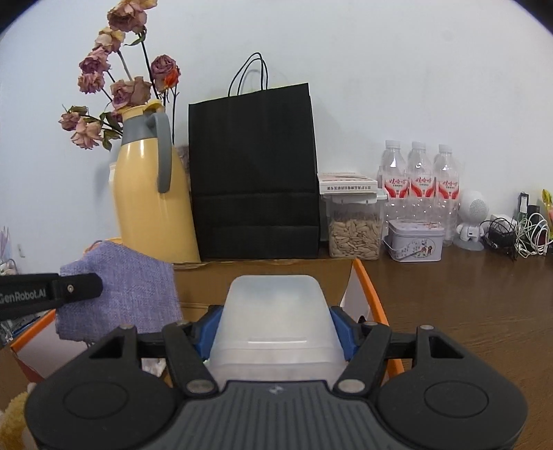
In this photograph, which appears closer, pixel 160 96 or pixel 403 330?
pixel 403 330

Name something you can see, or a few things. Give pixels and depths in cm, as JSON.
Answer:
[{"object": "brown table", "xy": [467, 301], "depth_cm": 28.9}, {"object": "translucent white plastic box", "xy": [277, 315], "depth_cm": 10.5}, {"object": "seed jar", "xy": [356, 228], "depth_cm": 43.7}, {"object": "tin", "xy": [415, 241], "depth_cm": 41.7}, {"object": "black paper bag", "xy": [254, 173], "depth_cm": 46.1}]

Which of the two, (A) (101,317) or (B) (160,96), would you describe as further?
(B) (160,96)

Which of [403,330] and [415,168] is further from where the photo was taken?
[415,168]

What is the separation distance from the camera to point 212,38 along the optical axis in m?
0.460

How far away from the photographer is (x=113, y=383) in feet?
0.162

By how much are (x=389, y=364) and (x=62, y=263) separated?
1234 mm

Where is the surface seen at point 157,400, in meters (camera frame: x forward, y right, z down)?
(0.047, -0.028, 0.035)

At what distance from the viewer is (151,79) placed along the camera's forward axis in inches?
14.02

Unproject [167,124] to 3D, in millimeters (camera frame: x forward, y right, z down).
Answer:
(317, -159, -182)

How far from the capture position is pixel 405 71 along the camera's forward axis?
1.371 feet

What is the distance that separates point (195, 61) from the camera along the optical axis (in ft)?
1.607

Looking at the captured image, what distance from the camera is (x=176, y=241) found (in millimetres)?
406

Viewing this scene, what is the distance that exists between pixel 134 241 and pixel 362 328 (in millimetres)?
397

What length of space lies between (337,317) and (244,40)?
0.636m

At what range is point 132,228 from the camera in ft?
1.231

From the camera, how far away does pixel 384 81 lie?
439 millimetres

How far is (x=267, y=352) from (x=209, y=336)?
0.027 meters
